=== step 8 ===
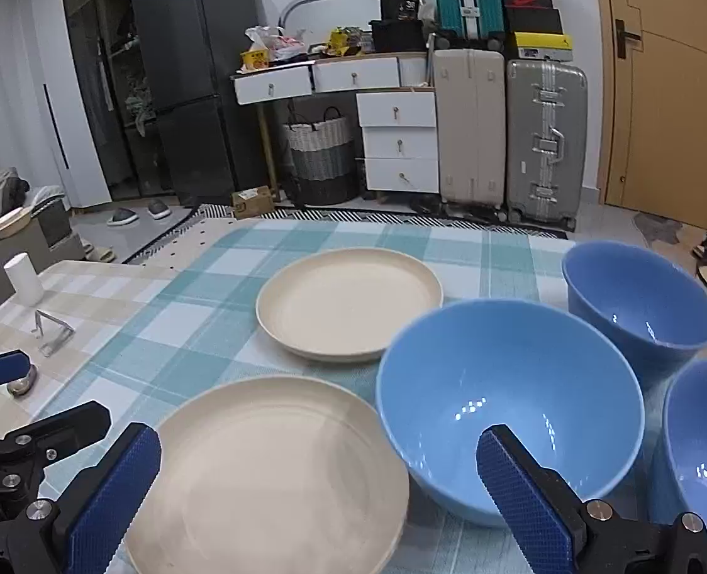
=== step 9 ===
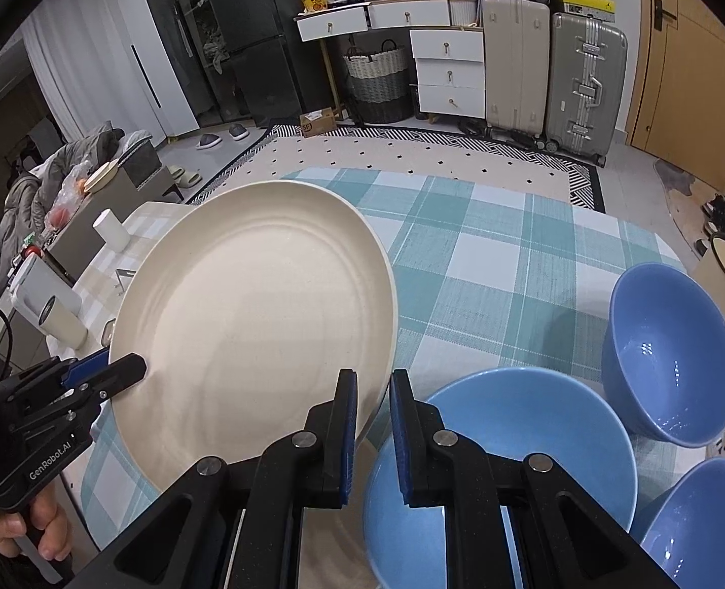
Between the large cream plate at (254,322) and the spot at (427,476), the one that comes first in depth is the spot at (427,476).
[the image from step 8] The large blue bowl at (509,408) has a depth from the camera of 11.9in.
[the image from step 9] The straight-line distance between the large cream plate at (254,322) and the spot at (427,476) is 5.5in.
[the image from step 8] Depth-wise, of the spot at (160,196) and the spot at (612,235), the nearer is the spot at (612,235).
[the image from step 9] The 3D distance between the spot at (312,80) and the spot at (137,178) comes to 50.9in.
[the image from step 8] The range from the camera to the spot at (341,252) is 21.5in.
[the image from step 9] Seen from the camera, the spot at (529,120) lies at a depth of 51.5in.
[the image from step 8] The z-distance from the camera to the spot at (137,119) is 91.0in.
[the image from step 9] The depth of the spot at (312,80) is 68.2in.
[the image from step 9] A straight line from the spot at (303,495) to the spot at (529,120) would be 72.1in long.
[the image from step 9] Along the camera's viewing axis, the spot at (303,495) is 2.4in out.
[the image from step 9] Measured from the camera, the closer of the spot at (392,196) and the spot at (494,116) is the spot at (392,196).
